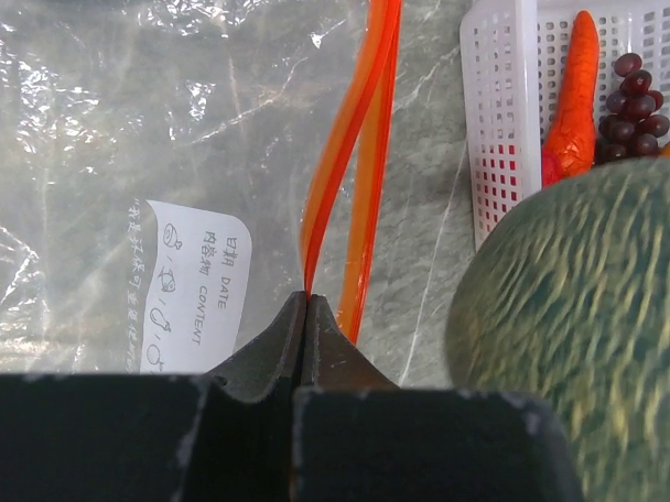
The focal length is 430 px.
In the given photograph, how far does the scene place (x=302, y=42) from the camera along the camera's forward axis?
0.30 m

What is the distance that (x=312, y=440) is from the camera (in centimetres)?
3.1

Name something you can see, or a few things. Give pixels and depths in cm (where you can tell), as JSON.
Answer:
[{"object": "white plastic mesh basket", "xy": [495, 118]}, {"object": "thin orange-red zipper strip", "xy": [346, 151]}, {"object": "white printed label", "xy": [192, 288], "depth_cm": 29.9}, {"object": "orange-red toy carrot", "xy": [574, 108], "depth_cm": 35.0}]

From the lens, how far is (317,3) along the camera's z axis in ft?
0.97

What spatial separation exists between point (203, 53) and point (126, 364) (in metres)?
0.21

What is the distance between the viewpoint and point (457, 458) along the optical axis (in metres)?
0.03

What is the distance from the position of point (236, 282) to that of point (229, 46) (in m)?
0.16

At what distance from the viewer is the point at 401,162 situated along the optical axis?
0.34 meters

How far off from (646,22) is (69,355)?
54.0 centimetres

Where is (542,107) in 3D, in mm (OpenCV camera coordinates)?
(183, -126, 380)

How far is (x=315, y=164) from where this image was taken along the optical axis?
316mm

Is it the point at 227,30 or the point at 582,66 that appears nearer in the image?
the point at 227,30

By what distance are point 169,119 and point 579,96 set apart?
317 millimetres

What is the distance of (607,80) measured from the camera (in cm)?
40.0

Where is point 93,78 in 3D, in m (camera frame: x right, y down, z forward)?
(-0.144, -0.103, 0.253)

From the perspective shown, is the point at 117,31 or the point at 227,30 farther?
the point at 227,30

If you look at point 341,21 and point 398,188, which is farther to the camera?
point 398,188

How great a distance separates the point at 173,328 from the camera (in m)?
0.30
